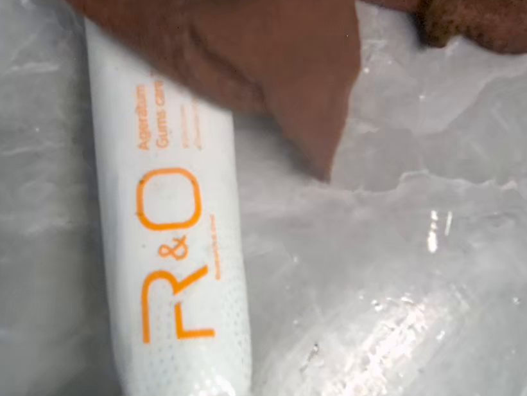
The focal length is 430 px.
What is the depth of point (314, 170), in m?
0.132
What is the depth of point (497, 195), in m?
0.138
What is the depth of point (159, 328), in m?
0.096
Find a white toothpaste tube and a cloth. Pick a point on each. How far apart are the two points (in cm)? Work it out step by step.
White toothpaste tube: pixel (167, 180), depth: about 10.5 cm
Cloth: pixel (244, 22), depth: about 11.6 cm
Offset across the image: about 4.5 cm
Depth offset = 11.6 - 10.5 = 1.1 cm
Total distance = sqrt(offset across the image^2 + depth offset^2) = sqrt(4.5^2 + 1.1^2) = 4.6 cm
